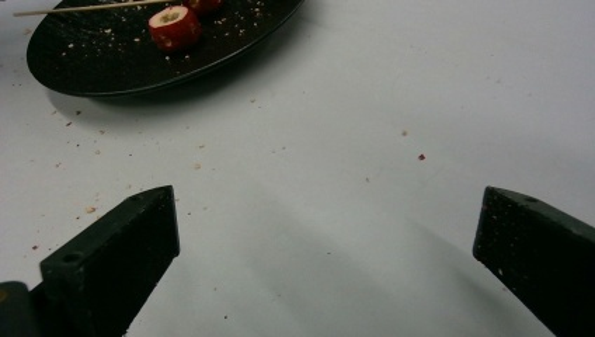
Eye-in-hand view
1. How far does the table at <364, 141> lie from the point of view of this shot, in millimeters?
approx. 147 mm
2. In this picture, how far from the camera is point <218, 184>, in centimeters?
approx. 14.7 cm
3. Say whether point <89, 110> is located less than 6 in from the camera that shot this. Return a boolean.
false
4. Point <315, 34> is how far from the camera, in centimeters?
approx. 20.4 cm
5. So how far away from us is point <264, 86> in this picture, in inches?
approx. 7.2 in
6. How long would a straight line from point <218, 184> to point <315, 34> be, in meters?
approx. 0.124 m
